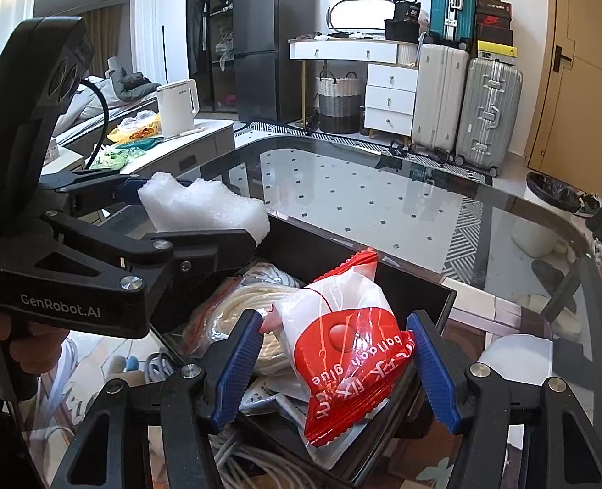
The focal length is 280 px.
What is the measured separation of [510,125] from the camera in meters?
1.206

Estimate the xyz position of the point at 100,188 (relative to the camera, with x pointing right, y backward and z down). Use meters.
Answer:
(-0.122, -0.136, -0.033)

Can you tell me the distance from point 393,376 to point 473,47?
1.916 meters

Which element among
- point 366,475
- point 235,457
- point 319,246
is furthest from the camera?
point 319,246

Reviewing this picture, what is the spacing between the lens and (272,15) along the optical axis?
161.9 centimetres

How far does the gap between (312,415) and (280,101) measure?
7.660 feet

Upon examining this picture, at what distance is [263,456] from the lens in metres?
0.119

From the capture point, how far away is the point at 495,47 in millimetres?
1059

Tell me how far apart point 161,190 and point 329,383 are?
0.145 meters

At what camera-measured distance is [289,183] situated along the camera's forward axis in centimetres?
44.0

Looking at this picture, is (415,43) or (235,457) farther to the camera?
(415,43)

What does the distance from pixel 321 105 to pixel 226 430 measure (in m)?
2.187

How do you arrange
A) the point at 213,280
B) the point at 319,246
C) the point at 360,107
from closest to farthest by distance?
the point at 319,246 < the point at 213,280 < the point at 360,107

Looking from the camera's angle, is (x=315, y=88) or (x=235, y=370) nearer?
(x=235, y=370)

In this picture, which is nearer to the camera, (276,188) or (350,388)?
(350,388)

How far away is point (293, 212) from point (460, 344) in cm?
25.9

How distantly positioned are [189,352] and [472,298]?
0.241m

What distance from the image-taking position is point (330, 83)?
69.23 inches

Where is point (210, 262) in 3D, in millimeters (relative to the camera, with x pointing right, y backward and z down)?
(-37, -112, 7)

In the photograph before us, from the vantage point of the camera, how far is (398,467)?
0.406ft

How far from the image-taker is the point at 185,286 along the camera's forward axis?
202 mm

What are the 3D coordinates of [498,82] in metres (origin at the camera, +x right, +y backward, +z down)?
(1.078, -1.104, -0.937)

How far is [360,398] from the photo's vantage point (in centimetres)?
8.6
